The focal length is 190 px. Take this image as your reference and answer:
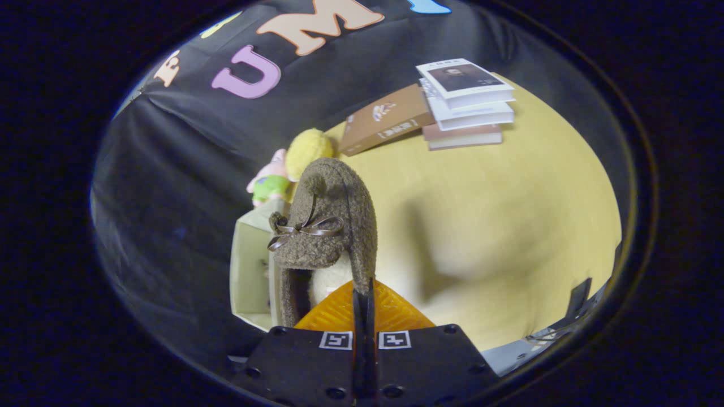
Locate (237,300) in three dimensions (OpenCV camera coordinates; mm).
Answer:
(-298, 237, 300)

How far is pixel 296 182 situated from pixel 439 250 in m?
0.551

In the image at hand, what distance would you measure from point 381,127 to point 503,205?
339mm

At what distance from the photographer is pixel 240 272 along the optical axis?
13.68 inches

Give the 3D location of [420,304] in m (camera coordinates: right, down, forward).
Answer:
(0.090, 0.182, 0.267)

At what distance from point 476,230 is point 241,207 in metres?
1.052

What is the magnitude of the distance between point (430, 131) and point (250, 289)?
599 millimetres

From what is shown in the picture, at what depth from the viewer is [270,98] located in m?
0.621

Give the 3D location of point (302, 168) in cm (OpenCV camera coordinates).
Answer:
(-18.6, -13.9, 49.9)

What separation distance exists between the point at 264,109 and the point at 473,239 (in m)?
1.007

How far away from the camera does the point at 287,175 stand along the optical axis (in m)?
0.605

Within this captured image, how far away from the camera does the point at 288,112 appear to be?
2.377 ft

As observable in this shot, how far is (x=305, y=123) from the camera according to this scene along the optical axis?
2.639 feet

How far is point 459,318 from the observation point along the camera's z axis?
0.221 m

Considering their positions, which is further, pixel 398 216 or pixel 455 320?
pixel 398 216

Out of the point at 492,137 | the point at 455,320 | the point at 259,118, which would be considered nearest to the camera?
the point at 455,320

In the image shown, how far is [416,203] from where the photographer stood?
358 millimetres

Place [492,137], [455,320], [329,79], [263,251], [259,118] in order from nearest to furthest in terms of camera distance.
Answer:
[455,320] → [492,137] → [263,251] → [329,79] → [259,118]

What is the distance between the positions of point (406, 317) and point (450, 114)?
40.1 centimetres

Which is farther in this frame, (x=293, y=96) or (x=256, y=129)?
(x=256, y=129)

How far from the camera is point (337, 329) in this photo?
7.6 centimetres

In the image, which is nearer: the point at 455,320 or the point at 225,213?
the point at 455,320

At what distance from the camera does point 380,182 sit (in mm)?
428
